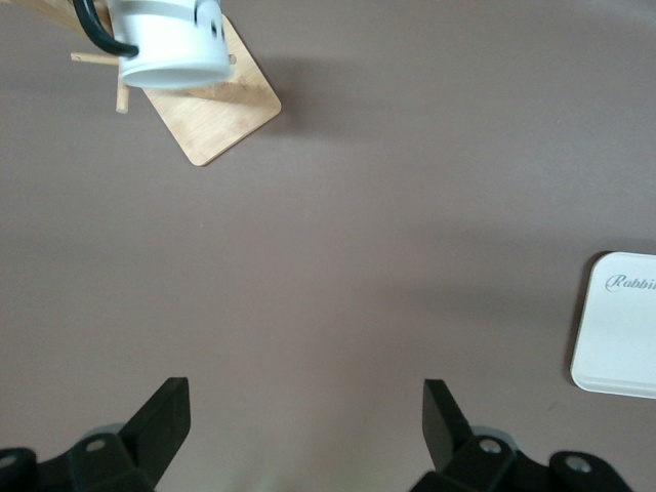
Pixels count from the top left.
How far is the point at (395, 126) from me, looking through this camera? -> 57.4 centimetres.
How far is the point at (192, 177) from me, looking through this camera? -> 60.6 centimetres.
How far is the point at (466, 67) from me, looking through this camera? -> 55.5 centimetres.
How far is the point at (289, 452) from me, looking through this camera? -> 67.4 centimetres.
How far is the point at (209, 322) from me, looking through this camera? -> 64.3 centimetres.
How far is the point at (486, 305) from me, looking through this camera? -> 60.9 centimetres.
